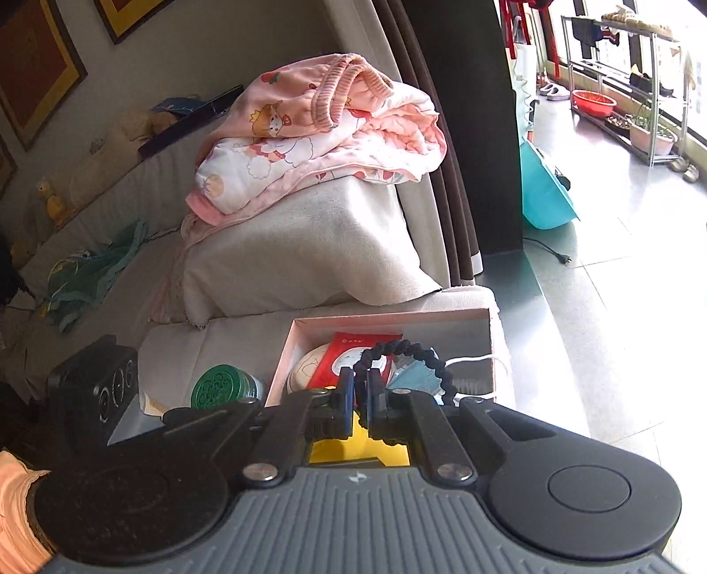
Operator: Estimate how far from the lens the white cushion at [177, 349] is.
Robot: 476 mm
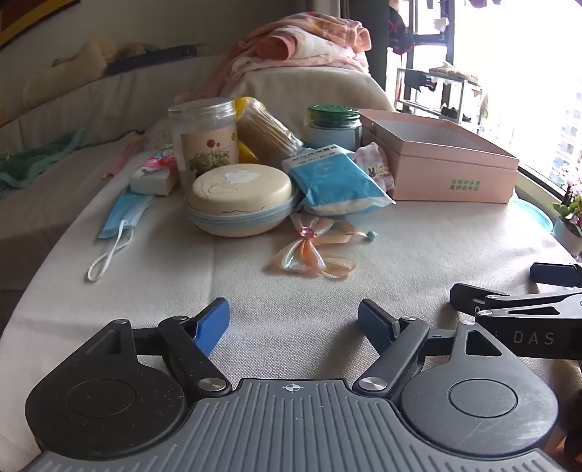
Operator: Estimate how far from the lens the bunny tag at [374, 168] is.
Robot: 257 mm
